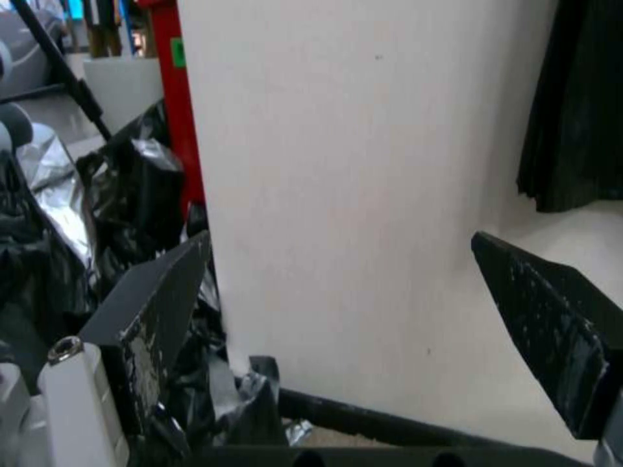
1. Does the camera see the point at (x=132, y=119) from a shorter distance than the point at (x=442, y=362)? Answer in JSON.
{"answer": false}
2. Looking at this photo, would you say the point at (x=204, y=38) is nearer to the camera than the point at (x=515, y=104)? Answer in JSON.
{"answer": false}
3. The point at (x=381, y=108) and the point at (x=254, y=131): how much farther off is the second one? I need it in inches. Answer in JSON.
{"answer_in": 2.4}
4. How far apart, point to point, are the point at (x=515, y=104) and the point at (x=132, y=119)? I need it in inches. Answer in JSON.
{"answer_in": 29.9}
